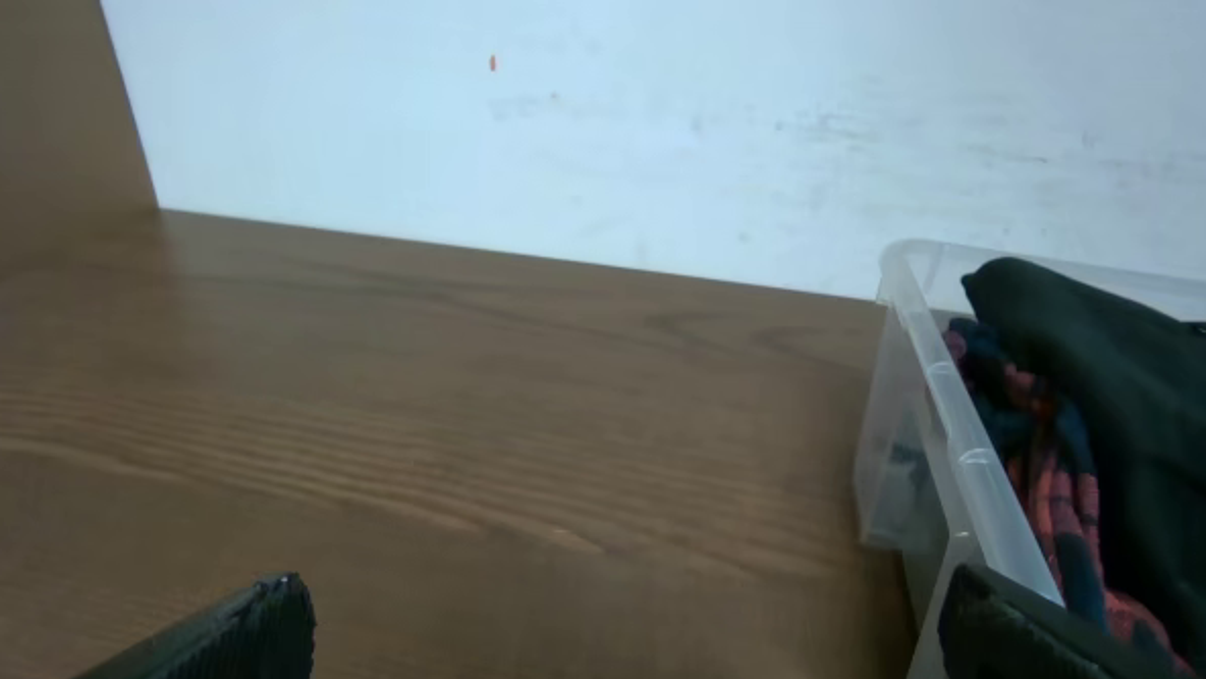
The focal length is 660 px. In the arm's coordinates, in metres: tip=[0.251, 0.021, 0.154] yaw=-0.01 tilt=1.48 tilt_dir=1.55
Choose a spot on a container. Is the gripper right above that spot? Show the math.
Container: pixel (909, 472)
Where the gripper would land: below the picture
Offset right in the picture ≈ 0.153 m
Offset up in the picture ≈ 0.181 m
Picture right, in the arm's axes = (cos(yaw), sin(yaw)) = (cos(-0.01), sin(-0.01)) = (1.000, -0.010)
Picture up, in the arm's axes = (-sin(yaw), cos(yaw)) = (0.010, 1.000)
Move = offset right * picture right + offset up * picture up = 0.153 * (1.000, -0.010) + 0.181 * (0.010, 1.000) = (0.155, 0.179) m
New position = tip + move = (0.251, 0.021) + (0.155, 0.179) = (0.406, 0.200) m
Length of the move = sqrt(0.155^2 + 0.179^2) = 0.237 m
Lined up (within 0.02 m)? 0.237 >= 0.02, so no
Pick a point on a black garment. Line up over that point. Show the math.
Black garment: pixel (1164, 388)
Where the gripper would land: below the picture
Offset right in the picture ≈ 0.182 m
Offset up in the picture ≈ 0.116 m
Picture right, in the arm's axes = (cos(yaw), sin(yaw)) = (cos(-0.01), sin(-0.01)) = (1.000, -0.010)
Picture up, in the arm's axes = (-sin(yaw), cos(yaw)) = (0.010, 1.000)
Move = offset right * picture right + offset up * picture up = 0.182 * (1.000, -0.010) + 0.116 * (0.010, 1.000) = (0.183, 0.114) m
New position = tip + move = (0.251, 0.021) + (0.183, 0.114) = (0.434, 0.135) m
Length of the move = sqrt(0.183^2 + 0.114^2) = 0.216 m
Already lined up (within 0.02 m)? 0.216 >= 0.02, so no
